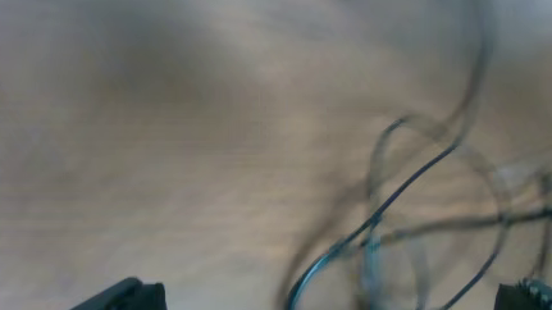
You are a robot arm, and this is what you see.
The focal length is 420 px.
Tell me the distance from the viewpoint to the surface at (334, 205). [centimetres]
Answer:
35.3 cm
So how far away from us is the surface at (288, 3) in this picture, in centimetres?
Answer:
39.4 cm
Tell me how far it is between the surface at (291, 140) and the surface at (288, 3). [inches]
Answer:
5.4 in
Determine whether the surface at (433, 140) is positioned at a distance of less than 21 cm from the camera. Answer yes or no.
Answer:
no
